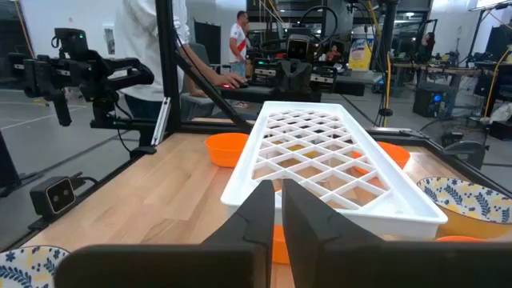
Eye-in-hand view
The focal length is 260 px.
### What's the lateral misalignment of the patterned mini bowl @ (475, 206) relative to the jaws?
Just about 329 millimeters right.

### You're trying to reach the orange bowl @ (222, 153). Move left or right?
Left, that's it.

### How far must I push the gripper forward so the fingertips line up with the patterned mini bowl @ (475, 206)?
Around 241 millimeters forward.

### What is the projected distance from the fingertips to the orange bowl @ (222, 153) along the approach direction?
Something like 412 millimeters.

